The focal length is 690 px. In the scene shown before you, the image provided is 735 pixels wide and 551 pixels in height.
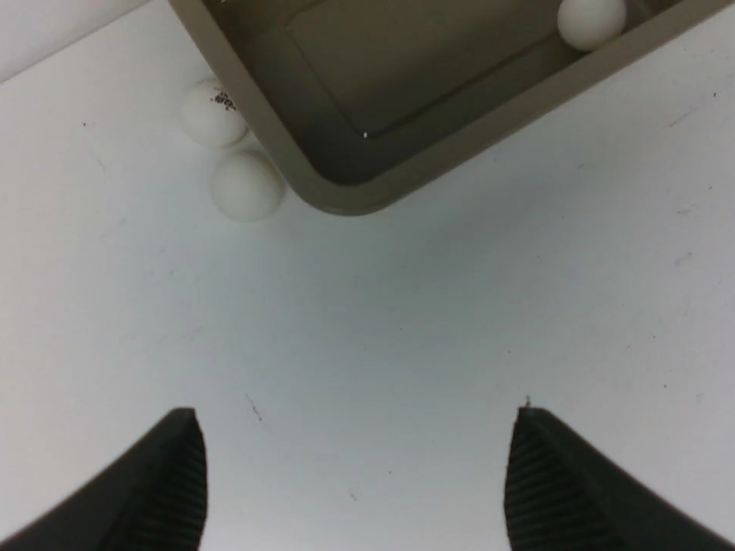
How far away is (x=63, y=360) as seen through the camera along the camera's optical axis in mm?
383

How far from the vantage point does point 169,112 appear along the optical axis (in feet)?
1.398

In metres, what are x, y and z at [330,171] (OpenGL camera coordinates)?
(-0.023, 0.063, -0.420)

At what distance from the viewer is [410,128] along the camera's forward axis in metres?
0.430

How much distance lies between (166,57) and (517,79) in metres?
0.222

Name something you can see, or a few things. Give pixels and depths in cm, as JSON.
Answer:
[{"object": "printed ball", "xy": [215, 113], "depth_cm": 40.0}, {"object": "bin", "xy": [339, 203], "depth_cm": 32.0}]

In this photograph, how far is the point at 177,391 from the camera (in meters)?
0.381

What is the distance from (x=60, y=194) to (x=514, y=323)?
27.8cm

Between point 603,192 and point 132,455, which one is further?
point 603,192

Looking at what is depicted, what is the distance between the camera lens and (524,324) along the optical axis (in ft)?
1.313

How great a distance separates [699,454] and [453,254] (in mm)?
172

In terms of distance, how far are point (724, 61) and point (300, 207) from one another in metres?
0.288

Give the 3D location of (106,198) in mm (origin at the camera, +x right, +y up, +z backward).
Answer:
(-156, 46, -409)

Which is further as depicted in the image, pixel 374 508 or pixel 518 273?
pixel 518 273

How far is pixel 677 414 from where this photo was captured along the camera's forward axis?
0.390m

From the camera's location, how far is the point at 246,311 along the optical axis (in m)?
0.395

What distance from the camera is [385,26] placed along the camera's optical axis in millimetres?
448

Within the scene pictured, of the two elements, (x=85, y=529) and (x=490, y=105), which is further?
(x=490, y=105)
